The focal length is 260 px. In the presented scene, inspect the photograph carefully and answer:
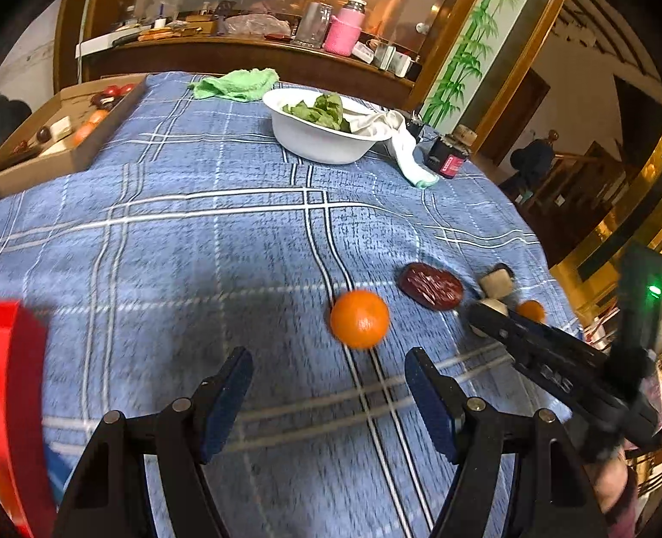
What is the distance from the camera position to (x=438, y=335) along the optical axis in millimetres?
179

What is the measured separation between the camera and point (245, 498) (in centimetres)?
8.2

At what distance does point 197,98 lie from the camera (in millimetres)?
314

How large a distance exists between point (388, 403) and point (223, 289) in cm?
11.9

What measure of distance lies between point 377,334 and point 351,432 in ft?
0.186

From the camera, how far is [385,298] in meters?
0.186

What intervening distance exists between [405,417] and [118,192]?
0.272m

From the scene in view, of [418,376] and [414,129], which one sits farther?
[414,129]

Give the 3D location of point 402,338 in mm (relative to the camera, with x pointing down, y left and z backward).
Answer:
(46, -48, -167)

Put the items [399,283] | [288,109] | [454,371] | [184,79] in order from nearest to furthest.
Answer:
[454,371] → [399,283] → [288,109] → [184,79]

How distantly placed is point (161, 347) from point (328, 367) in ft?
0.308

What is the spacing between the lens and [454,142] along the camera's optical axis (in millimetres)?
358

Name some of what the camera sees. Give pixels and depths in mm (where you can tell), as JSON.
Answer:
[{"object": "red tray", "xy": [14, 399]}, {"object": "small orange", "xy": [360, 319], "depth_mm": 137}]

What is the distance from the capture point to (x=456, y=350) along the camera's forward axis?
175 millimetres

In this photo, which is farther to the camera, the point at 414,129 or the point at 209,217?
the point at 414,129

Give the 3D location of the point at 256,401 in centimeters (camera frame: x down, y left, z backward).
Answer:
(6.6, 3.8, -11.7)

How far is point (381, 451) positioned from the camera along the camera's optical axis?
0.117 metres

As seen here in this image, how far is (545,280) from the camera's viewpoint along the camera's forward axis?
274mm
